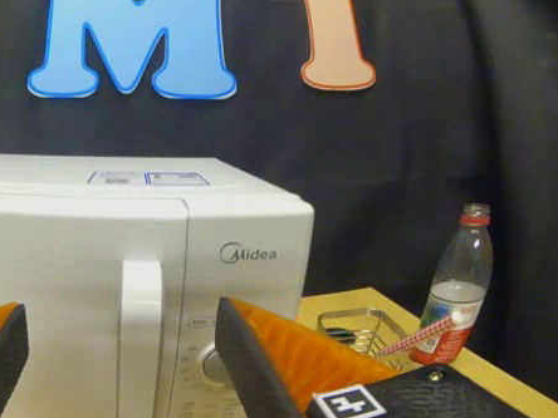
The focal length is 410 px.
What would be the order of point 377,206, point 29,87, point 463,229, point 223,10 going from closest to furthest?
point 463,229, point 29,87, point 223,10, point 377,206

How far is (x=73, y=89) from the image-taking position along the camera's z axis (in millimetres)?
532

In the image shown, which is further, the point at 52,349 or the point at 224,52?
the point at 224,52

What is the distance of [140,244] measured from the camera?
196 millimetres

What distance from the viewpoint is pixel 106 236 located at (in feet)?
0.622

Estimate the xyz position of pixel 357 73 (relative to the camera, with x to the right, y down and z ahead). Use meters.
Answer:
(0.159, -0.272, 0.720)

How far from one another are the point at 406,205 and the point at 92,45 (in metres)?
0.644

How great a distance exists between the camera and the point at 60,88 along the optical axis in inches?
20.63

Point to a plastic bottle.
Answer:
(455, 286)

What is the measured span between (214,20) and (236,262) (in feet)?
1.806

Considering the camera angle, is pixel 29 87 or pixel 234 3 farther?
pixel 234 3

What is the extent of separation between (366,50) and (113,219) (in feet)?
2.249

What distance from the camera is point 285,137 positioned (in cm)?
67.7

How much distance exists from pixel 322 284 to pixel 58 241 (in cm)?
60.2

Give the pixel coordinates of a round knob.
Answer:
(214, 364)

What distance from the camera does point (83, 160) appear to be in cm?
38.2

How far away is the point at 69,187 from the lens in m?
0.218

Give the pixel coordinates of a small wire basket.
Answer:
(361, 329)

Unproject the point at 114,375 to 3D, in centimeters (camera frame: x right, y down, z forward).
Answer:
(-8.6, 11.8, 21.5)

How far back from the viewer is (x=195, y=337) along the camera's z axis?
223 mm
